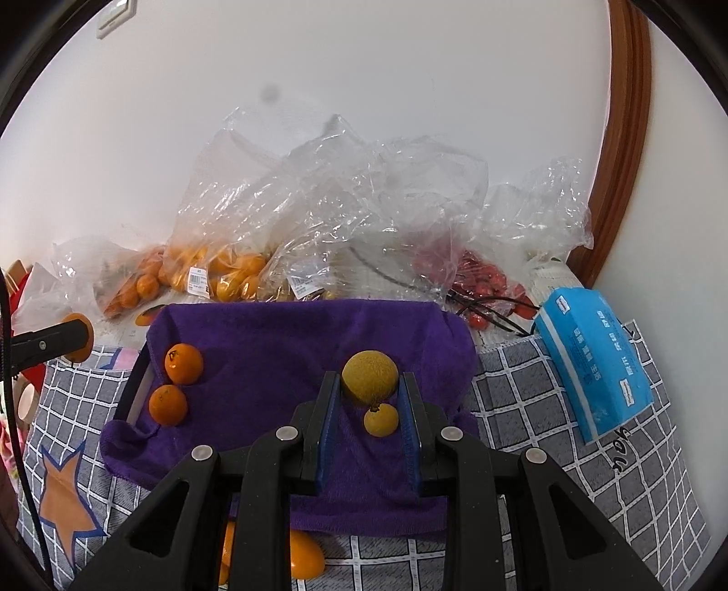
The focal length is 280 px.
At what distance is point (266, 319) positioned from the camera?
284 millimetres

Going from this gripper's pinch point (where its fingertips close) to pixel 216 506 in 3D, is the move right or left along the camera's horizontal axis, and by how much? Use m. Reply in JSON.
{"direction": "left", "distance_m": 0.040}

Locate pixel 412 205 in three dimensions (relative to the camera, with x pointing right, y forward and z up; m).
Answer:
(0.037, 0.227, 0.089)

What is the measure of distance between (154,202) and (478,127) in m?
0.508

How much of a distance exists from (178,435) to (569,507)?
29.1 centimetres

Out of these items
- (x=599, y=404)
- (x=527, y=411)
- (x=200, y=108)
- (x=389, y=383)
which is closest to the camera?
(x=389, y=383)

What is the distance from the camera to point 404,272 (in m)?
0.293

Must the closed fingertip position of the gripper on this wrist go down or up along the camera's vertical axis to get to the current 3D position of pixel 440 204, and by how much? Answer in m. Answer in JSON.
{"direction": "up", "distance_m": 0.123}

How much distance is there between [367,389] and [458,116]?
0.360m

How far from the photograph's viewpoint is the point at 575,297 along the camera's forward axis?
0.230 m

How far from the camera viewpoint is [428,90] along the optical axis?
0.269m

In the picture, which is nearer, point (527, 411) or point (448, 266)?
point (527, 411)

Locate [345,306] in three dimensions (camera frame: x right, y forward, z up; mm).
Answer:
(-24, 278, 3)

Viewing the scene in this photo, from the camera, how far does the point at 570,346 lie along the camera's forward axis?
0.220 meters

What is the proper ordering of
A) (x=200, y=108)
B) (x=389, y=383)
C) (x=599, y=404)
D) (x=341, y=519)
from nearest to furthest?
(x=389, y=383) → (x=341, y=519) → (x=599, y=404) → (x=200, y=108)

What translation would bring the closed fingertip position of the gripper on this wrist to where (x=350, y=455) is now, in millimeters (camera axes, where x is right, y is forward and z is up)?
(-16, 74, -81)

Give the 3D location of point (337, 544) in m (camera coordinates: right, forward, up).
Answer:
(-0.024, 0.153, -0.175)

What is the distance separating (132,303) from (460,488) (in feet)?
1.570

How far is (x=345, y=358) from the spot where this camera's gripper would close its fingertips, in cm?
13.6

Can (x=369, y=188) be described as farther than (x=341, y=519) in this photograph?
Yes

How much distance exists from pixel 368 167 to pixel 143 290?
1.221 ft

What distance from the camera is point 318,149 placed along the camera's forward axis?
0.926ft

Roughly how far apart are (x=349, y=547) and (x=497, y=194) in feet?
1.469

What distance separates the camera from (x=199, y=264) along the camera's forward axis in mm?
326

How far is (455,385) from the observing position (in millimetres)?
217

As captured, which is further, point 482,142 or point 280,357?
point 482,142

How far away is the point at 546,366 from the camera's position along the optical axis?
239 millimetres
